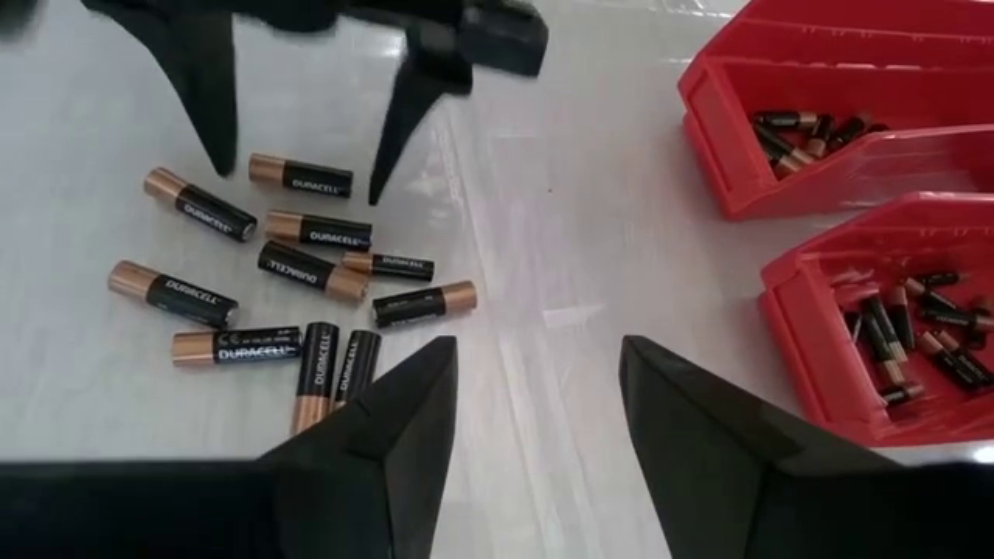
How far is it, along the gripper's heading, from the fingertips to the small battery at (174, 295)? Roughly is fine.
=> ~4 in.
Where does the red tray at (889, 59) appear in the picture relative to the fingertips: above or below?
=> Above.
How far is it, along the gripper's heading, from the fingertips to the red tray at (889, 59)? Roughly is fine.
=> ~11 in.
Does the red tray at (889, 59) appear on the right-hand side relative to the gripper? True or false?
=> True.
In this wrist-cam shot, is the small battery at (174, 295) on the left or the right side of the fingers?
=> Left.
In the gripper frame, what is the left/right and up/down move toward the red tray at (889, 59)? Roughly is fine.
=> Right: 10 in and up: 3 in.
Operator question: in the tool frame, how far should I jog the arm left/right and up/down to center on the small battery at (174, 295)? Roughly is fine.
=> Left: 6 in and down: 1 in.
